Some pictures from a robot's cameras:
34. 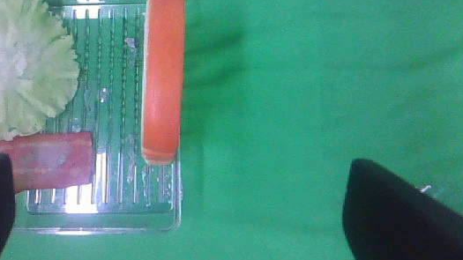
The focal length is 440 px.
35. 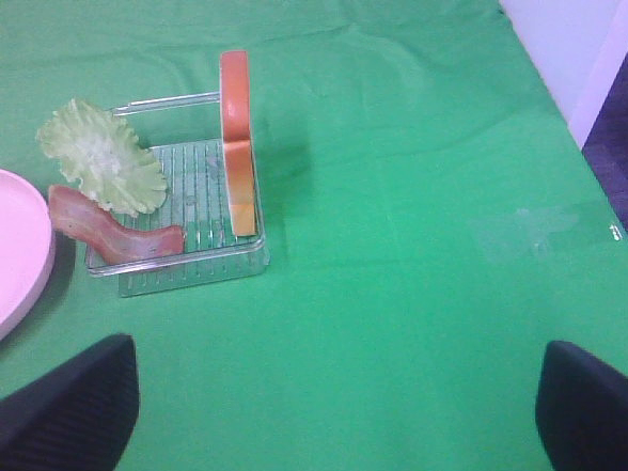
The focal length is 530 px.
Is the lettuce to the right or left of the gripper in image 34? left
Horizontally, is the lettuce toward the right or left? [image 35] left
